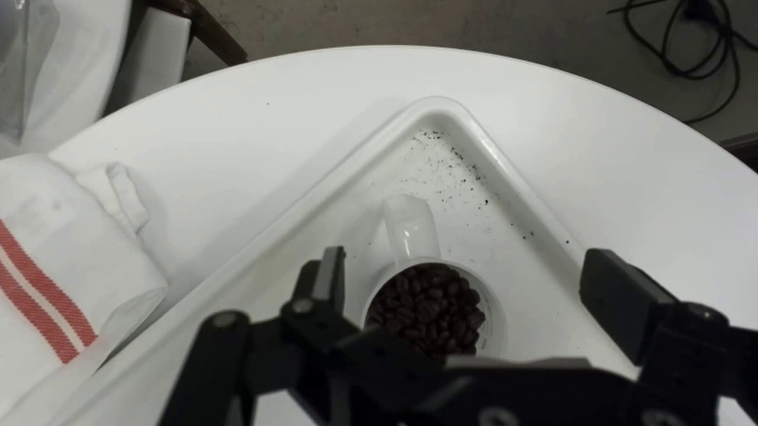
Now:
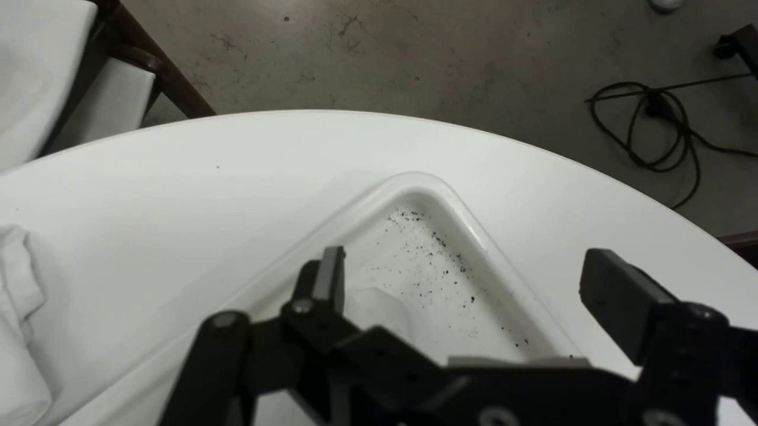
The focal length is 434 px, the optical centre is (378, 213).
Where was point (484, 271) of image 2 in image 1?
[495, 178]
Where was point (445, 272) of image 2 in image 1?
[463, 180]
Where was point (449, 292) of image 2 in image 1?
[467, 197]
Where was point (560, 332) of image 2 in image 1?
[559, 223]
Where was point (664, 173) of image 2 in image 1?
[701, 80]
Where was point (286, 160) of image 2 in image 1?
[324, 93]
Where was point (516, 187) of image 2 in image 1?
[525, 104]
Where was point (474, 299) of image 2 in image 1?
[487, 202]
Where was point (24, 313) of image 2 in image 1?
[137, 226]
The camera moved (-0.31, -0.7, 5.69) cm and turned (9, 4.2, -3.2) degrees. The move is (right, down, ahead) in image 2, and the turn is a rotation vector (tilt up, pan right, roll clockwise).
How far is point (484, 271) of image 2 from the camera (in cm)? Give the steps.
Same point in image 1: (495, 178)
Lens distortion: small
Without the rotation = (495, 178) rotated by (-9, -4.2, 3.2) degrees = (461, 252)
Disparity in x = 461 - 484 = -23 px
Pixels from centre = 461 - 378 = 83 px
Depth = (focal length * move right - pixels from centre * move ahead) / disparity = (434 * (-0.31) - 83 * 5.69) / (-23) = (-134.54 - 472.27) / (-23) = -606.81 / (-23) = 26.4 cm
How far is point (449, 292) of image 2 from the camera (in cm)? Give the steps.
Same point in image 1: (467, 197)
Lens distortion: small
Without the rotation = (467, 197) rotated by (-9, -4.2, 3.2) degrees = (434, 269)
Disparity in y = 269 - 292 = -23 px
Pixels from centre = 269 - 213 = 56 px
Depth = (focal length * move down - pixels from centre * move ahead) / disparity = (434 * (-0.7) - 56 * 5.69) / (-23) = (-303.8 - 318.64) / (-23) = -622.44 / (-23) = 27.1 cm
